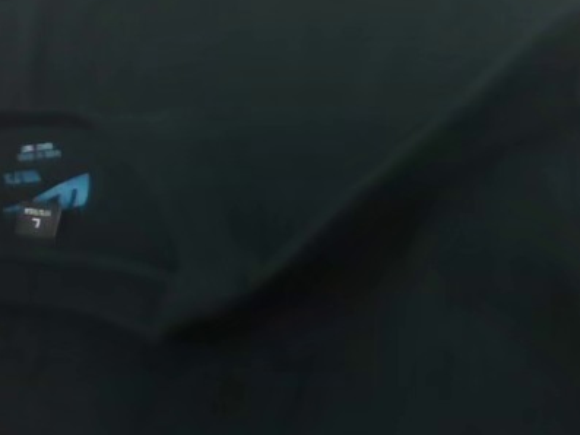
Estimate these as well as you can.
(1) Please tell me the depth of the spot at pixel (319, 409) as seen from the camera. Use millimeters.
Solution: 253
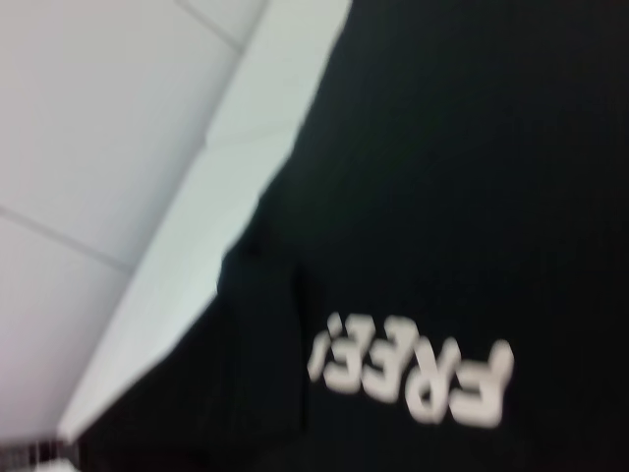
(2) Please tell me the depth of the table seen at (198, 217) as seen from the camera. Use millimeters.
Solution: 761
